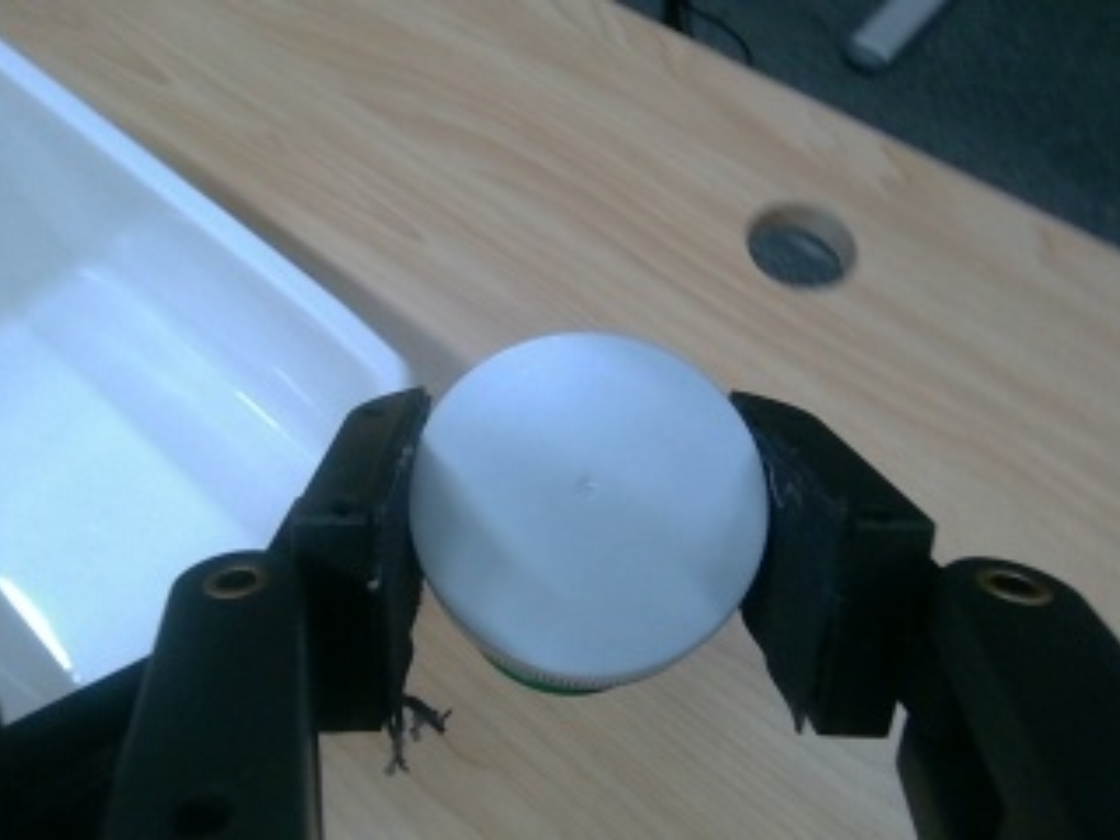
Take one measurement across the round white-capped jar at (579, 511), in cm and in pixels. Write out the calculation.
Real size ≈ 4.0 cm
Opposite edges: (448, 610), (728, 400)
Apparent size = √((728 - 448)² + (610 - 400)²) = 350 px
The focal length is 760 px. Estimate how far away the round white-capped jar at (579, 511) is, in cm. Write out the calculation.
Depth = focal length · real size / apparent size = 760 · 4.0 / 350 = 8.7 cm
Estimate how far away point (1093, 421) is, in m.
0.306
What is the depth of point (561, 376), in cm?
9.1
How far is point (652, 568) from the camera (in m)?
0.082
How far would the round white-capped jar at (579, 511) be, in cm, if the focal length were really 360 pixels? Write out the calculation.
Depth = focal length · real size / apparent size = 360 · 4.0 / 350 = 4.1 cm
